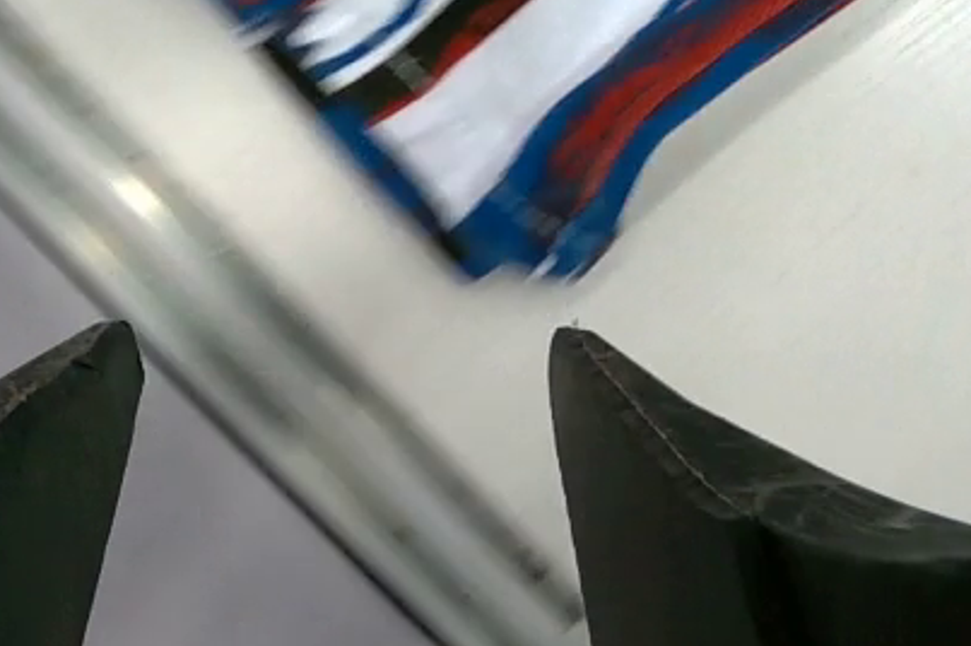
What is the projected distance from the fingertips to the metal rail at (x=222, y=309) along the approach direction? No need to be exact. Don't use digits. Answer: fifty-two millimetres
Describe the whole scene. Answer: A wrist or gripper camera looks down at a white surface edged by a shiny metal strip that runs diagonally across the view. A crumpled, cloth-like item with blue, white, red and black bands lies on the surface at the top. Two dark gripper fingers reach in from the bottom left and bottom right, and parts of the picture are blurred.
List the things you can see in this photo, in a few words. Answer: Striped cloth-like item, white surface, metal rail, two dark gripper fingers
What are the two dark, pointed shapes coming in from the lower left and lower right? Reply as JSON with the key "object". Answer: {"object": "gripper fingers"}
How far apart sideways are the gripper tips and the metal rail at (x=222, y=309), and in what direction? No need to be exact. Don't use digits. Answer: left: thirty-two millimetres
